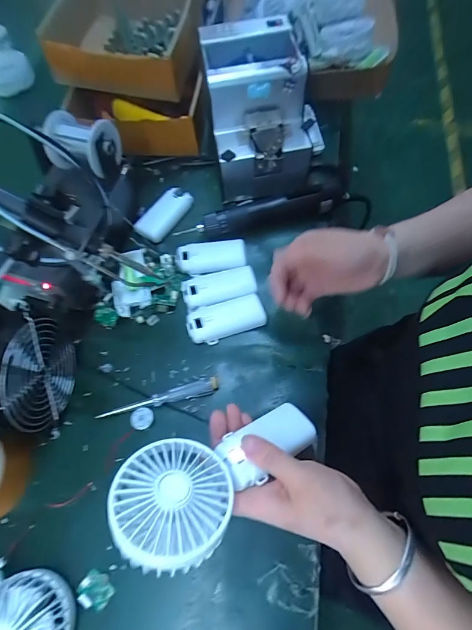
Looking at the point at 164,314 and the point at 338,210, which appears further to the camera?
the point at 338,210

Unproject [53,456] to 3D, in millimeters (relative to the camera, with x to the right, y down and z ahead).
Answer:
(-203, 157, 380)

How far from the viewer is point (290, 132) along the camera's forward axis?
0.458 m

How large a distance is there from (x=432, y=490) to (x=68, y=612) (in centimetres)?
32.7

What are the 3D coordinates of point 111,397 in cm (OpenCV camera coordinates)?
(-14.6, 9.7, 40.1)

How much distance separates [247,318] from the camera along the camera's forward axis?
41.7cm

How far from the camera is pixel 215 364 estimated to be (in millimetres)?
410

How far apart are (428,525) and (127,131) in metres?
0.607

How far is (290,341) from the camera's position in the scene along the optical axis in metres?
0.420

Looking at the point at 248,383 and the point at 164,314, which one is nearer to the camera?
the point at 248,383

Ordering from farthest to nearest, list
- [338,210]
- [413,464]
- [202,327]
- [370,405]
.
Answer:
[338,210], [202,327], [370,405], [413,464]

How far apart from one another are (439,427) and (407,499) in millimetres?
66

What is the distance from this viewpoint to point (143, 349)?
0.424 m

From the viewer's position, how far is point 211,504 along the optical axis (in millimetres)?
248

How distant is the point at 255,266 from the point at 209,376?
162 millimetres

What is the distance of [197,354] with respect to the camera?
415 mm

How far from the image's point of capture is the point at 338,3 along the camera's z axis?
602 millimetres

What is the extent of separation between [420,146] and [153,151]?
172.5 cm

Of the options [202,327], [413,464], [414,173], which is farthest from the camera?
[414,173]

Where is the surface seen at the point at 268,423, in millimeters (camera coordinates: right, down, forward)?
(30, 102, 322)

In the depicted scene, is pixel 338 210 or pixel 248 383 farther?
pixel 338 210

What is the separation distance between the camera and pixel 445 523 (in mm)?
232

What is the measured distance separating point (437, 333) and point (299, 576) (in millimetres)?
256
